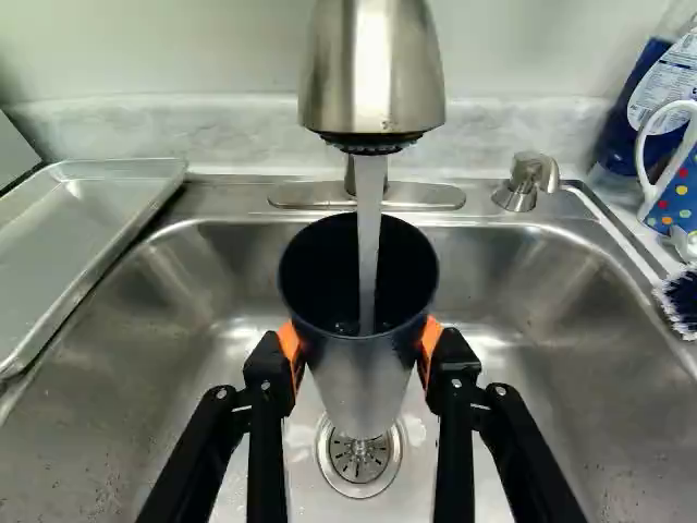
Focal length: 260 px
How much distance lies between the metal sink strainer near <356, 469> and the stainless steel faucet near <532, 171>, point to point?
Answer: Around 41.9cm, point to point.
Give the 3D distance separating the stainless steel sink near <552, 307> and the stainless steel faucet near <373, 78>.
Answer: About 37.4cm.
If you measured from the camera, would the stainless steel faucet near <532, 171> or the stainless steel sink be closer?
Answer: The stainless steel faucet.
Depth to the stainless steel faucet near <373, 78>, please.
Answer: It's 7.5cm away.
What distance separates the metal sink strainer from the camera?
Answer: That's 33.5cm.
